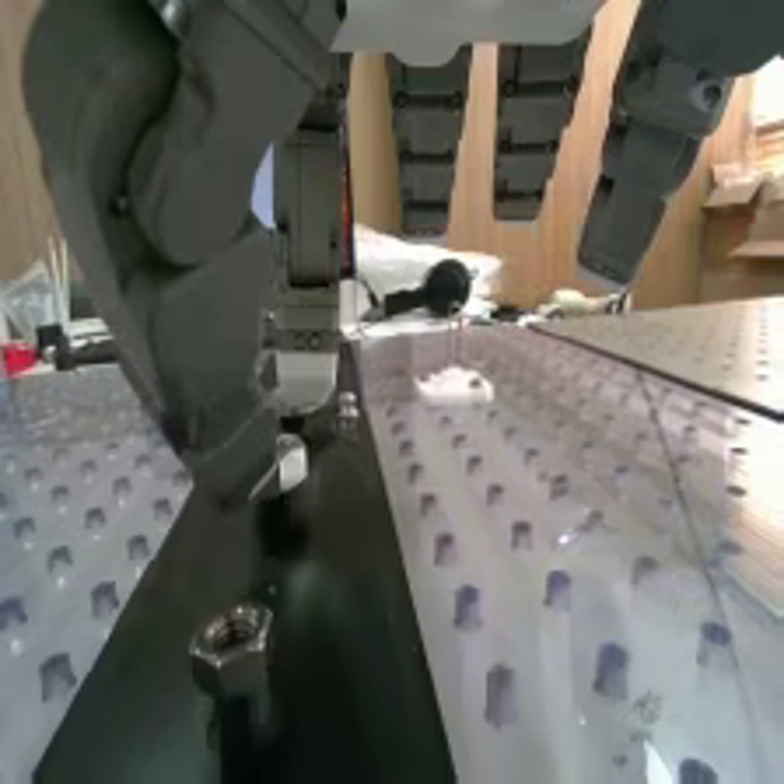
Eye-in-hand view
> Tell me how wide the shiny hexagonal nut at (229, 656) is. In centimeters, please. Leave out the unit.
1.2
